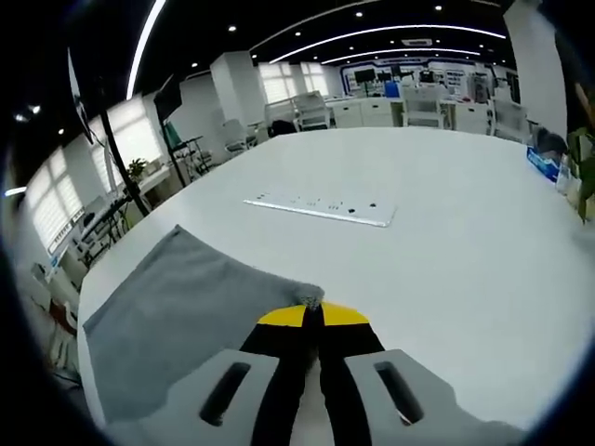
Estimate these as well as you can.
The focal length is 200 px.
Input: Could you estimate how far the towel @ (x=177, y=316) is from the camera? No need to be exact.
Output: about 16 centimeters
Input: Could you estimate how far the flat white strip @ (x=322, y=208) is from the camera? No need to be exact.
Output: about 31 centimeters
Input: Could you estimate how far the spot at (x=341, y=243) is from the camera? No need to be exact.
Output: about 23 centimeters
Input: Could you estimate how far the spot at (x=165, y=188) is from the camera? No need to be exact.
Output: about 274 centimeters
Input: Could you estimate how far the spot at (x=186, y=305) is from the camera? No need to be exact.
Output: about 18 centimeters
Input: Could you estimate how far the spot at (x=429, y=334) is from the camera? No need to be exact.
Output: about 12 centimeters
